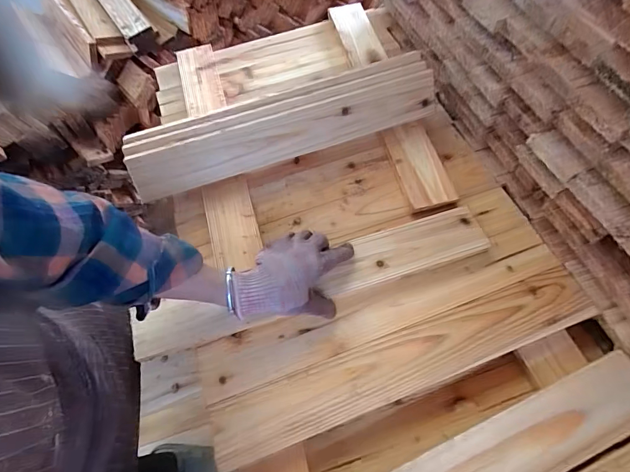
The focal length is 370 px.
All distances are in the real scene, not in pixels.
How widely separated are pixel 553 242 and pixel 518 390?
0.207 meters

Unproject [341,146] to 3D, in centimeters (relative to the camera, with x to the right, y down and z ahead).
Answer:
(4.3, -14.8, 60.8)

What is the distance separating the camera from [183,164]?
540 mm

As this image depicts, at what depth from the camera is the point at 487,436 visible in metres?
0.434

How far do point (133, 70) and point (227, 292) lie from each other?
80.4 cm

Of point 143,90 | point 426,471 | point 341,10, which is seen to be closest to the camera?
point 426,471

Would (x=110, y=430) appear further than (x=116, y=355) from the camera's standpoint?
No

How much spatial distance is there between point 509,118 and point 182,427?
1.089 m

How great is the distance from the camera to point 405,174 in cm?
58.5

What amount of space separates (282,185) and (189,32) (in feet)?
2.179

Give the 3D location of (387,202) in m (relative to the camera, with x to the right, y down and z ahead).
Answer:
(0.110, -0.053, 0.579)

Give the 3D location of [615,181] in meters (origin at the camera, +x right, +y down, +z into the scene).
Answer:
(0.331, -0.061, 0.425)

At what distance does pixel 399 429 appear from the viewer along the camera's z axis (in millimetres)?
469

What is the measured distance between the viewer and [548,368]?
0.483 metres

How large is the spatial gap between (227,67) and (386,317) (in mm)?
557

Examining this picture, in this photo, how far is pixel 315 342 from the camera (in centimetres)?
48.6

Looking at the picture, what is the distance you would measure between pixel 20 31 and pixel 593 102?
1.527 metres

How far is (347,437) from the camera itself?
0.470 metres

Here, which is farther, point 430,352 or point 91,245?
point 430,352

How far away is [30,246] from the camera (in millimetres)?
272

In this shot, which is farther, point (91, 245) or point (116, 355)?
point (116, 355)

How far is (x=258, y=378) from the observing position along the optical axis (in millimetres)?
467

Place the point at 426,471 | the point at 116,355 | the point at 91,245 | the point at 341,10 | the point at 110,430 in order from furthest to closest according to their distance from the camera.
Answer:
1. the point at 341,10
2. the point at 116,355
3. the point at 110,430
4. the point at 426,471
5. the point at 91,245
